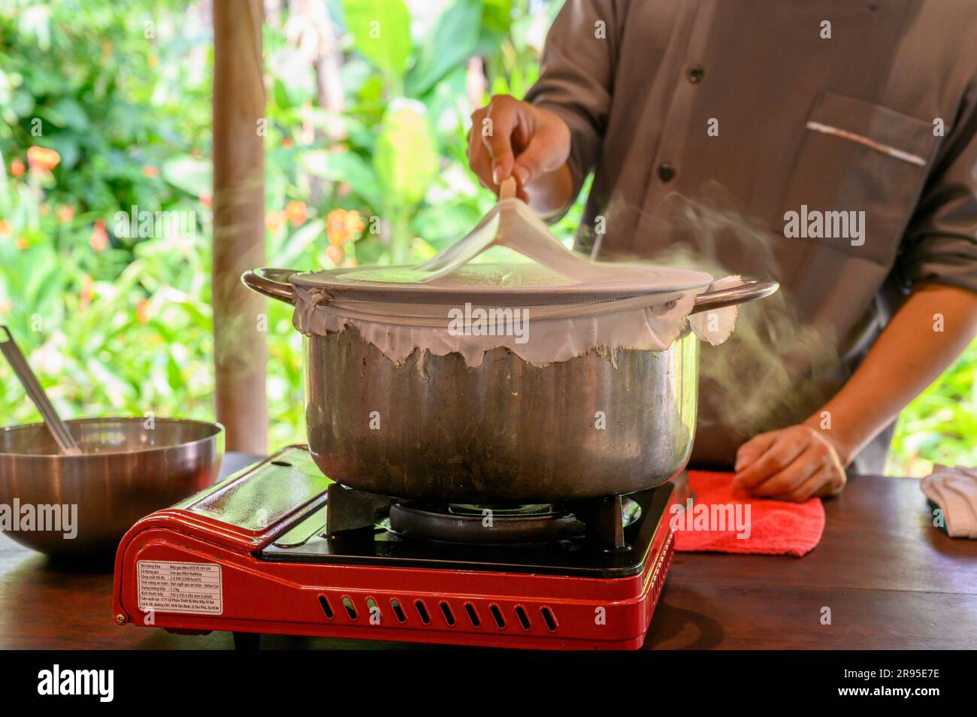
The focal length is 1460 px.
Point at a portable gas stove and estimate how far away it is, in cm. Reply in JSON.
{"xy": [394, 564], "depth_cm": 89.0}
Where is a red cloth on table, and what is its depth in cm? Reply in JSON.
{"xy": [764, 520], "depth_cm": 115.5}
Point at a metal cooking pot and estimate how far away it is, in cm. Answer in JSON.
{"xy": [499, 417], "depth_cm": 87.1}
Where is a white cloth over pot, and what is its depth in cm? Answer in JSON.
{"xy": [511, 302], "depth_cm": 85.1}
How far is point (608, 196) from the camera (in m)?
1.546
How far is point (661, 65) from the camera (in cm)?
148.5
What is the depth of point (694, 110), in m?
1.464
